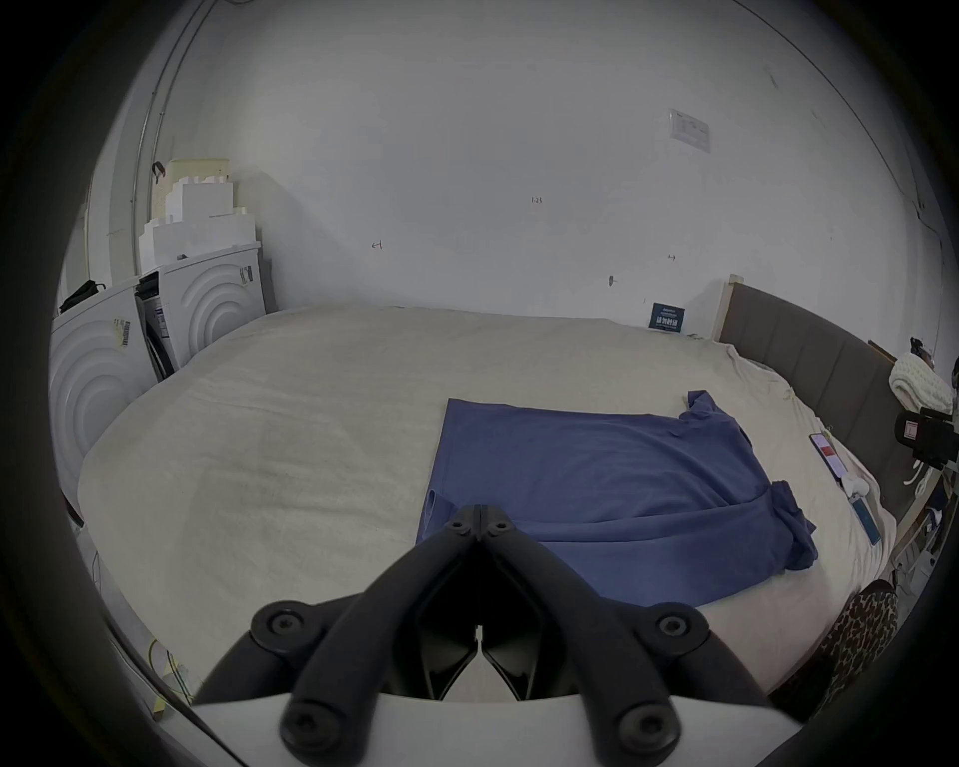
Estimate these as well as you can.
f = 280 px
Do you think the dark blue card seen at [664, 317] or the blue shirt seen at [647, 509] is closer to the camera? blue shirt
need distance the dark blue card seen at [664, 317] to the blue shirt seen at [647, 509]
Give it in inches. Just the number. 42.9
